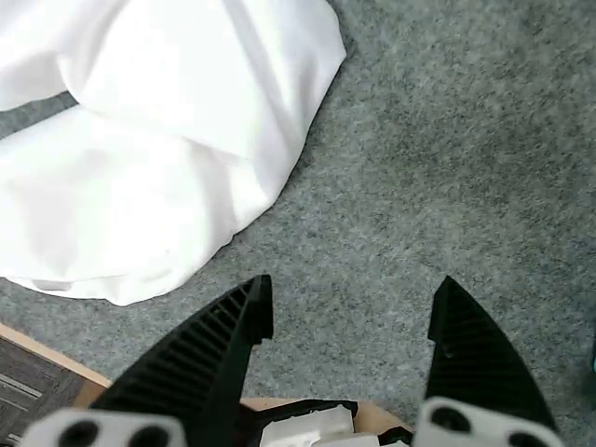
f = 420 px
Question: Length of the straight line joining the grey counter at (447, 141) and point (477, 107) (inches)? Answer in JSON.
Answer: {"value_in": 0.7}

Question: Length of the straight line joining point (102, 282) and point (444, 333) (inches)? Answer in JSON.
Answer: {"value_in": 6.8}

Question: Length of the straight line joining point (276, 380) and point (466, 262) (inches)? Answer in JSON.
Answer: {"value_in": 5.1}

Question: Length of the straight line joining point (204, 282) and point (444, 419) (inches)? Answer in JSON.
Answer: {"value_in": 6.4}

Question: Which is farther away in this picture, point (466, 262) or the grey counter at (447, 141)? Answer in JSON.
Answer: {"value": "point (466, 262)"}

